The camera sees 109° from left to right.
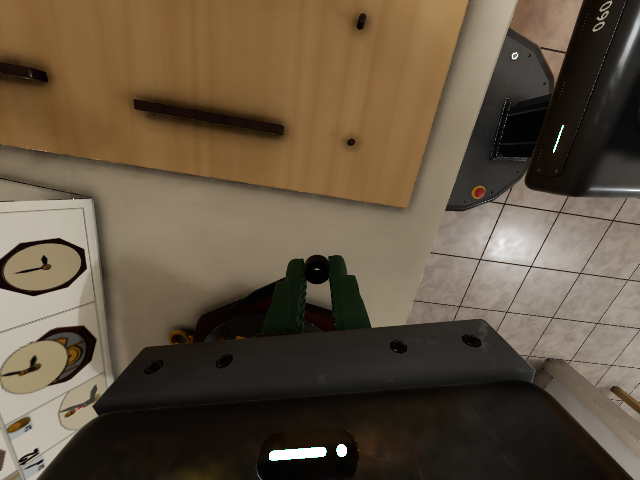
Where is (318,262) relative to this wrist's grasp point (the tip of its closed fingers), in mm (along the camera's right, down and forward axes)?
(1, -6, -9)

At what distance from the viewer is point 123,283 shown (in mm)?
288

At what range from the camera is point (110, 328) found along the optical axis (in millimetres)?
312

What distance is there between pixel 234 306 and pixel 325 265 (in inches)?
3.09

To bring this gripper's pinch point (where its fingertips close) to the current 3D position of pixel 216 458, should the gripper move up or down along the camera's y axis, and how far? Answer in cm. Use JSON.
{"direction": "down", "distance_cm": 2.1}

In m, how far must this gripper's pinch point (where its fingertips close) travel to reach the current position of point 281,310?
0.060

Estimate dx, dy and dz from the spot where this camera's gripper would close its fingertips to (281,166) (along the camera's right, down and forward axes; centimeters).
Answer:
(-3.7, -9.5, 6.8)

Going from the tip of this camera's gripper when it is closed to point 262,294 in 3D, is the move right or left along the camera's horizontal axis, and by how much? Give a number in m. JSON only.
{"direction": "left", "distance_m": 0.041}

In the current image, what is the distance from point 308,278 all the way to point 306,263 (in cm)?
1.0

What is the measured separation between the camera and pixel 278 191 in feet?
0.818

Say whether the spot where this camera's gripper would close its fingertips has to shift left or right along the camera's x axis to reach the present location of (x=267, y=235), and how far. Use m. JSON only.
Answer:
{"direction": "left", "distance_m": 0.059}

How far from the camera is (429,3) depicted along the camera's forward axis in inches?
7.37

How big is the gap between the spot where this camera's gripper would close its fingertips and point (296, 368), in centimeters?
10.2

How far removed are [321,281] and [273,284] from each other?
3.6 centimetres

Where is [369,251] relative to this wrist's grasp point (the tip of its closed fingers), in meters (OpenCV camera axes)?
(0.062, -0.007, 0.113)

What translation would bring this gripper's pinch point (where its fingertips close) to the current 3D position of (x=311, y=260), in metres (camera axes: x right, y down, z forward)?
(-0.004, -0.007, -0.007)

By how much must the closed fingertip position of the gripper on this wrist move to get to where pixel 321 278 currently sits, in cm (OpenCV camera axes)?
(0.3, 0.6, -0.5)

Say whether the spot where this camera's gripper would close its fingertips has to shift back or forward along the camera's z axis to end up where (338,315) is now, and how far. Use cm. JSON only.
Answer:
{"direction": "back", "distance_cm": 6.2}

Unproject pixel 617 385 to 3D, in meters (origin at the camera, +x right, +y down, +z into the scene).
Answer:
(1.994, 0.975, 1.534)

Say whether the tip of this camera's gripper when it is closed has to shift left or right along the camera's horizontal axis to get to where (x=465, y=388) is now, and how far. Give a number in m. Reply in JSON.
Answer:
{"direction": "right", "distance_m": 0.036}
